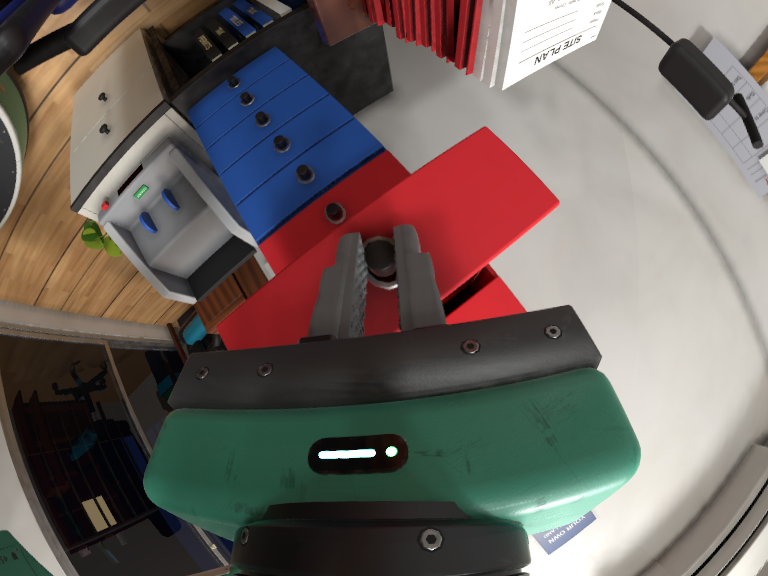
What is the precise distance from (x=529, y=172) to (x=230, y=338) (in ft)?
0.667

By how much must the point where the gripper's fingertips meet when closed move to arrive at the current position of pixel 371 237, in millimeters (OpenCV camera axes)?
(-5, -6, 13)

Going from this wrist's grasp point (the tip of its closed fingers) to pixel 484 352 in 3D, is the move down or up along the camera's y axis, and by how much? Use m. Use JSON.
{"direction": "down", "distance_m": 0.036}

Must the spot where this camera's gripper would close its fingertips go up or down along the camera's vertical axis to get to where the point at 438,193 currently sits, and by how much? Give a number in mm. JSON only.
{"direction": "up", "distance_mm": 32}

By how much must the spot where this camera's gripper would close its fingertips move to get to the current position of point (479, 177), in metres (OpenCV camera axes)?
(0.057, -0.043, 0.011)

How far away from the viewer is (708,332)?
1.886 ft

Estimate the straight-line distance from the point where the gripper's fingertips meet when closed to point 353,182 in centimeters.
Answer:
26.0

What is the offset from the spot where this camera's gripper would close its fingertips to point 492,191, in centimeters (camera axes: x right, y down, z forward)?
(6.4, -3.4, 0.9)

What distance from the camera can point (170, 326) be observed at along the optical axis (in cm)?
205.0

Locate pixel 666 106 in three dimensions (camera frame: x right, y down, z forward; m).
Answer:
(0.740, -0.475, 0.525)

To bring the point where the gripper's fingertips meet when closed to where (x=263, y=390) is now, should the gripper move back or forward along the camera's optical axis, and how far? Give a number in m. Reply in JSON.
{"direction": "back", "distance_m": 0.092}

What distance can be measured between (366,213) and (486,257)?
7.0 centimetres

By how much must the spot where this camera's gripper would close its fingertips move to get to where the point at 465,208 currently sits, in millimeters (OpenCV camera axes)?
(47, -23, 9)

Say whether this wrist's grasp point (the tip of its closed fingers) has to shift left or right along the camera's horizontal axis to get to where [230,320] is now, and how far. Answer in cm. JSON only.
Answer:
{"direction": "left", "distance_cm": 9.0}

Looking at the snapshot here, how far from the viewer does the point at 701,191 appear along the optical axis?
0.572m

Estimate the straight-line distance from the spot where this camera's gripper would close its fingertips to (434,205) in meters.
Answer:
0.041

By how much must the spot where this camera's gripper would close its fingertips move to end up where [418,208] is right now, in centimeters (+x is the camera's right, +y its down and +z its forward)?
(2.1, -2.3, 1.3)

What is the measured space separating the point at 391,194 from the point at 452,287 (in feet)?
0.206

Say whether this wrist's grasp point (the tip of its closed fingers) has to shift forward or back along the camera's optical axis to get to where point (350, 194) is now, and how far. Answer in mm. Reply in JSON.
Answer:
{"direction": "forward", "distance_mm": 229}

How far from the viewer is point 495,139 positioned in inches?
7.01
